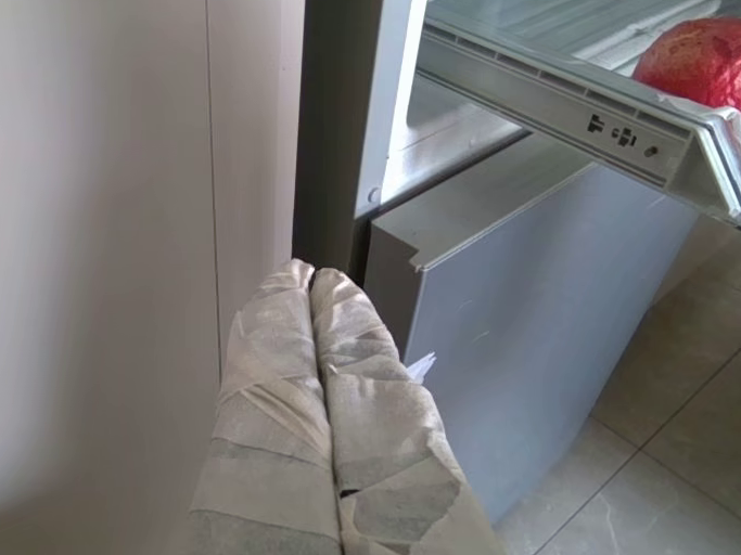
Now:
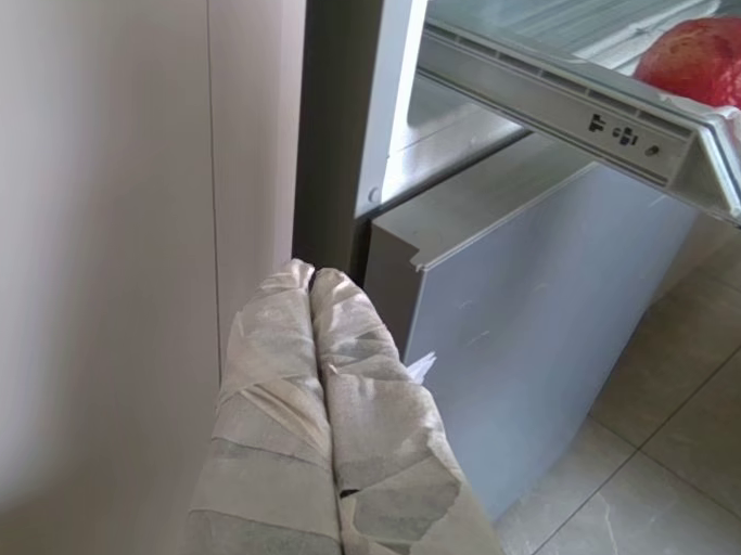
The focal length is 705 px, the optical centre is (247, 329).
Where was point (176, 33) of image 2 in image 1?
[175, 34]
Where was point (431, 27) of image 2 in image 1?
[430, 28]
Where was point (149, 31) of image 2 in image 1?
[148, 33]
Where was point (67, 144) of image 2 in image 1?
[67, 145]
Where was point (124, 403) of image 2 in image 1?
[124, 404]
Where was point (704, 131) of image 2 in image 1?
[703, 132]
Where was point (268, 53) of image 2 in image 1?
[267, 54]
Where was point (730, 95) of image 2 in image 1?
[729, 96]
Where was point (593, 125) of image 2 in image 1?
[592, 125]
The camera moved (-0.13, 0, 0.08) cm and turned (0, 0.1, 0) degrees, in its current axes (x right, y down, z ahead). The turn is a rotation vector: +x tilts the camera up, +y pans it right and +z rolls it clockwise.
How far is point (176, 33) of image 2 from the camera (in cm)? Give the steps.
Match in image 1: (175, 34)
Lens distortion: small
Corrected for the turn = (175, 34) rotated by (0, -0.1, 0) degrees = (174, 34)
Parallax in x = 174 - 176 = -2 px, too small to triangulate
Depth by eye ~ 32.6 cm
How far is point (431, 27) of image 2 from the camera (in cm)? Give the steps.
Match in image 1: (430, 28)
Lens distortion: small
Corrected for the turn = (430, 28) rotated by (0, -0.1, 0) degrees = (429, 28)
Parallax in x = 429 - 431 = -2 px, too small to triangulate
Depth by eye ~ 44.9 cm
